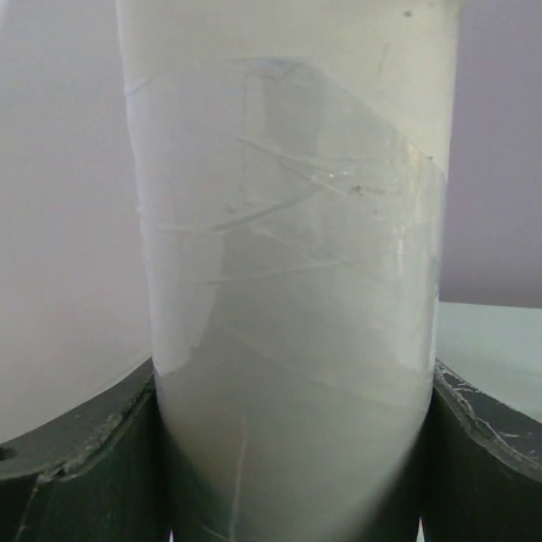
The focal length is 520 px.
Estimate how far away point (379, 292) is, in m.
0.09
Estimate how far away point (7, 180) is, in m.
0.68
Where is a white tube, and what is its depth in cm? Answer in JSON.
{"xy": [291, 94], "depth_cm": 7.4}
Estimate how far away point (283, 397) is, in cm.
8.6
